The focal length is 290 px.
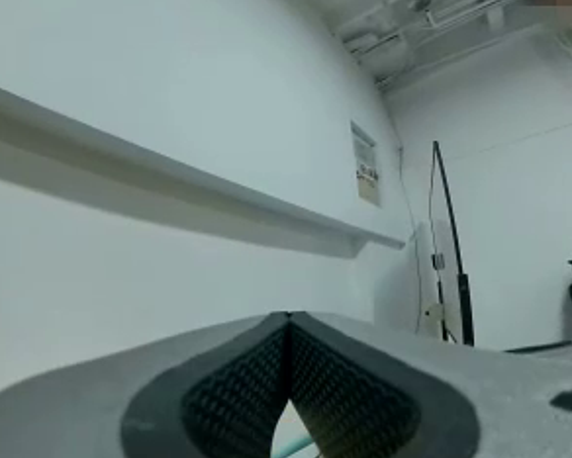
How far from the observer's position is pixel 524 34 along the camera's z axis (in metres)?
1.899

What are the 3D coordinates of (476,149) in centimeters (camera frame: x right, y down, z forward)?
(163.5, -62.0, 220.5)

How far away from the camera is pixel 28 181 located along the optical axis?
60.6cm

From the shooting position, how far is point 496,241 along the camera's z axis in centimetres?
205.6

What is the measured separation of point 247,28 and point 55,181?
1.043 meters

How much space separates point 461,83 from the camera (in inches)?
90.70

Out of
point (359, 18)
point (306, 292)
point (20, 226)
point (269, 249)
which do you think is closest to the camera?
point (20, 226)

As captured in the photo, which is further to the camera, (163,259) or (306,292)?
(306,292)

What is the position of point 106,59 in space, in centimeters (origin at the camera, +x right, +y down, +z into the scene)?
(-49.2, -44.1, 63.9)

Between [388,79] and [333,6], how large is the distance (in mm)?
1027

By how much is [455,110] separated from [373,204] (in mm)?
1335

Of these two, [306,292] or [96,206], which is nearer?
[96,206]

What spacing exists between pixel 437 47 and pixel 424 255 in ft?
6.575

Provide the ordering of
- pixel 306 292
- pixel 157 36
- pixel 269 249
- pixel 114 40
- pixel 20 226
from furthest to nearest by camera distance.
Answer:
1. pixel 306 292
2. pixel 269 249
3. pixel 157 36
4. pixel 114 40
5. pixel 20 226

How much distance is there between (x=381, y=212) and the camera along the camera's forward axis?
204.5cm

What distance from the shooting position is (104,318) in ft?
2.445

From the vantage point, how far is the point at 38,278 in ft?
2.031

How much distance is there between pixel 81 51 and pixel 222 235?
0.767 metres

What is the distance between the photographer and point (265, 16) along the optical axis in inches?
50.63

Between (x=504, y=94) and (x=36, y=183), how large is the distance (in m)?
3.112

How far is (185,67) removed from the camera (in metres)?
0.854

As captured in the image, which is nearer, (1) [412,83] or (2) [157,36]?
(2) [157,36]

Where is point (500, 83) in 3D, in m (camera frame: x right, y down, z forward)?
(1.932, -1.215, 2.078)
